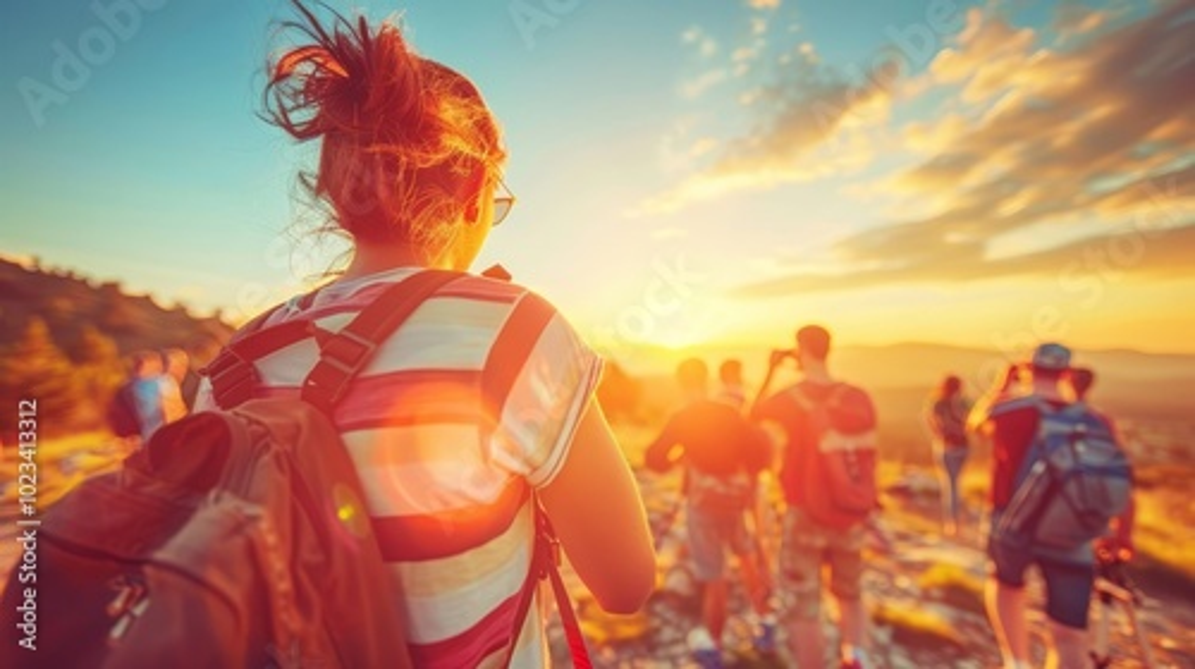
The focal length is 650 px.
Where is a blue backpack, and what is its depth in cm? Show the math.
Pixel: (1067, 483)
Endpoints: (1036, 545), (1098, 416)
Span in the image = sqrt((1098 - 1036)^2 + (545 - 416)^2) = 143 px
Real span ≈ 55.8 cm
Depth = focal length * real span / span in the image = 650 * 55.8 / 143 = 253.6 cm
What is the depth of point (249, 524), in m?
0.69
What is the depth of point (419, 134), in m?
0.94
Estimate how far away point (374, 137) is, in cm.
92.1
